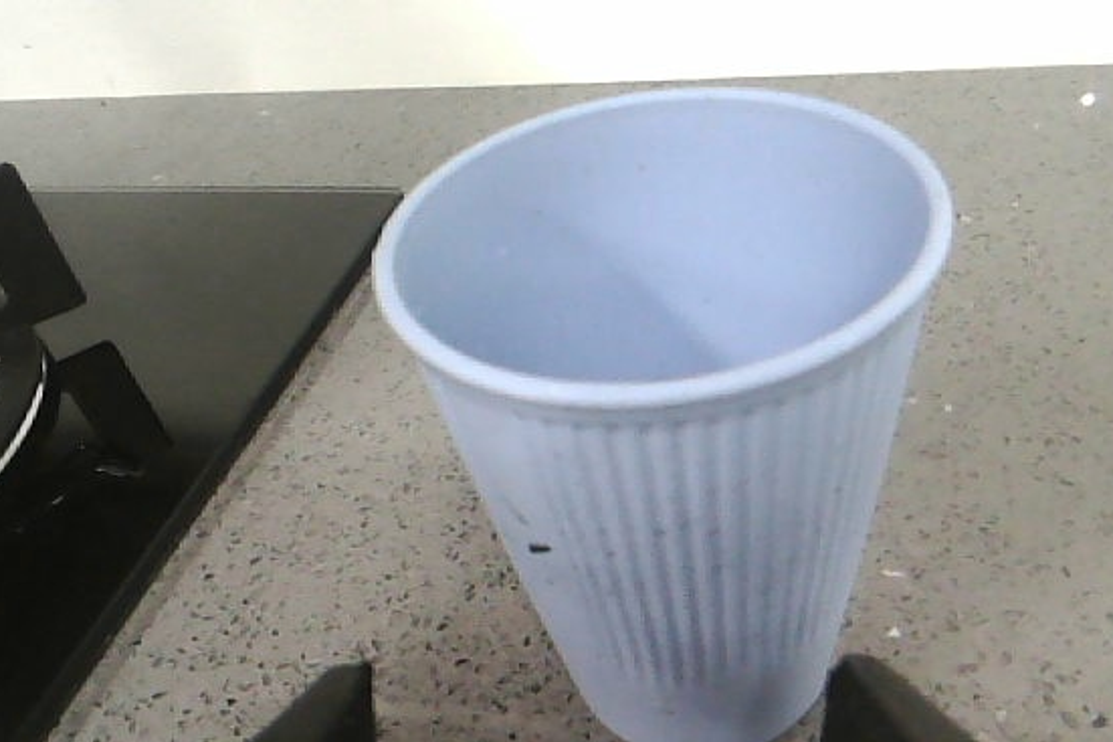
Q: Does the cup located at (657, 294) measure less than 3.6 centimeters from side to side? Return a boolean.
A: False
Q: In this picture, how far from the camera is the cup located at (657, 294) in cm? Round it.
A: 19 centimeters.
